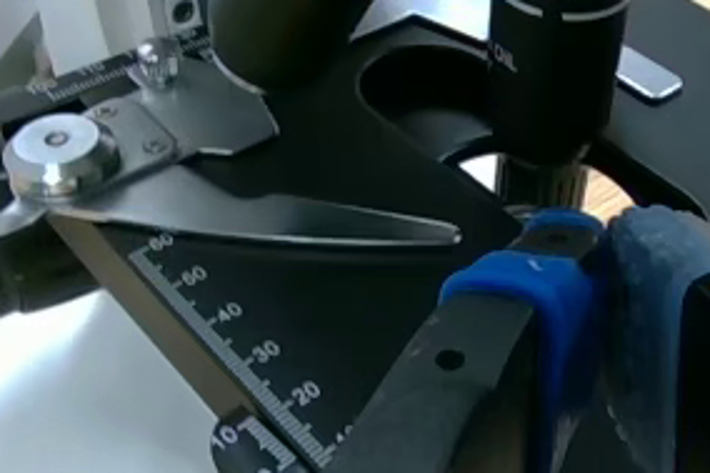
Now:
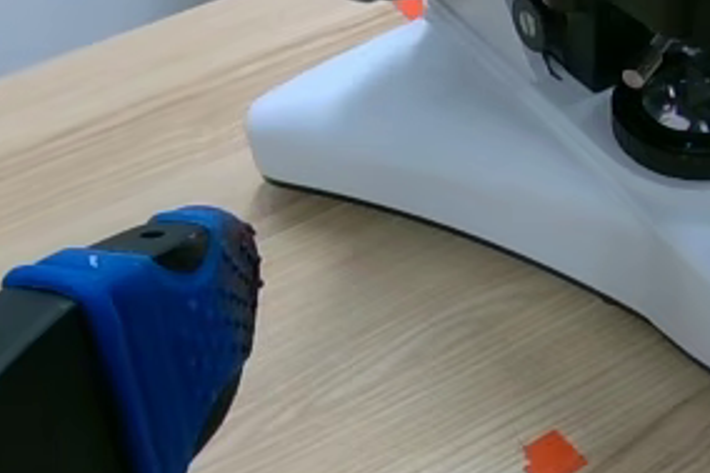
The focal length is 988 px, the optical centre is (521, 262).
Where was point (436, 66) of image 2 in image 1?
[106, 373]
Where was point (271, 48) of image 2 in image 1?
out of view
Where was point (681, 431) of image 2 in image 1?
out of view
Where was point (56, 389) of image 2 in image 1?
on the gripper
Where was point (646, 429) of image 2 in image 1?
out of view
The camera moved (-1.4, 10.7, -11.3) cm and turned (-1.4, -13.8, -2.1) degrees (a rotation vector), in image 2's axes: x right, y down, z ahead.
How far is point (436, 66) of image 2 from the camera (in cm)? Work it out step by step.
Same point in image 1: (106, 373)
Lens distortion: small
With the camera's turn undone = (106, 373) rotated by (1.4, 13.8, 2.1) degrees = (362, 332)
Parallax in y = 332 - 66 = 266 px
Pixels from centre = 332 - 262 = 70 px
Depth = (focal length × move down - pixels from centre × move ahead) / parallax = (988 × 10.7 - 70 × (-11.3)) / 266 = (10571.6 - (-791)) / 266 = 11362.6 / 266 = 42.7 cm
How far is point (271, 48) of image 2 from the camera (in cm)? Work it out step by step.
Same point in image 1: out of view, so can't triangulate
Depth ≈ 56.0 cm
